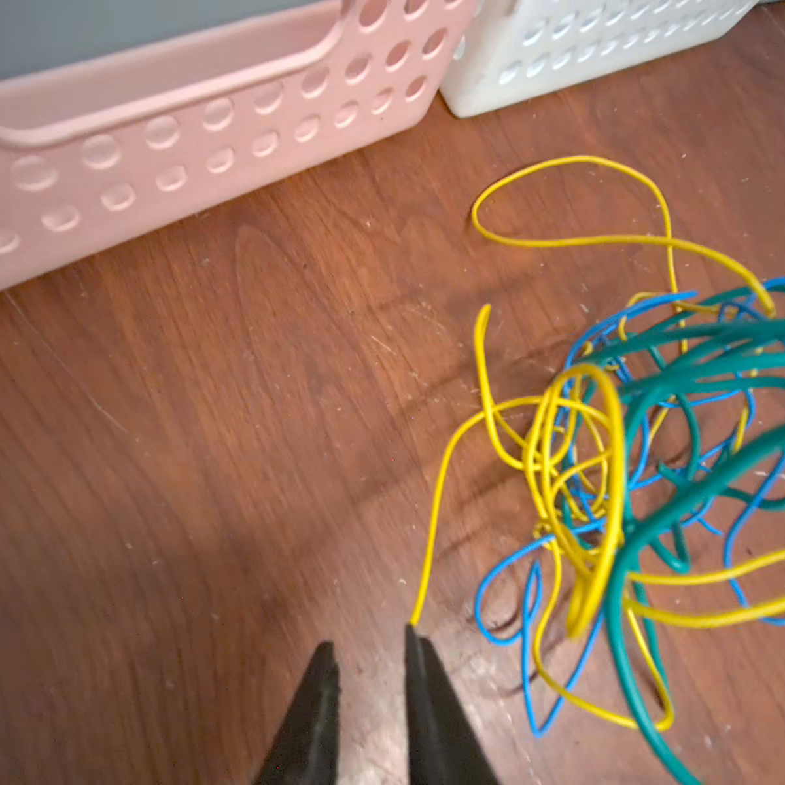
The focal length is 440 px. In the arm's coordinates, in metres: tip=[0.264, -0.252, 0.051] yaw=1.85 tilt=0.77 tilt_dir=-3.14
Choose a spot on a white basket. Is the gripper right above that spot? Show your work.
White basket: pixel (532, 47)
Going straight down, the gripper lands at: (345, 618)
Offset right in the image ≈ 0.058 m
Offset up in the image ≈ 0.181 m
Image right, in the arm's axes = (cos(yaw), sin(yaw)) = (cos(1.85), sin(1.85)) = (-0.276, 0.961)
Image up, in the arm's axes = (-sin(yaw), cos(yaw)) = (-0.961, -0.276)
Move = offset right × image right + offset up × image up = 0.058 × (-0.276, 0.961) + 0.181 × (-0.961, -0.276) = (-0.190, 0.006) m
Target = tip + move = (0.264, -0.252) + (-0.190, 0.006) = (0.074, -0.246) m
Length of the move = √((-0.190)² + 0.006²) = 0.190 m
Lined up (within 0.02 m)? 0.190 ≥ 0.02, so no
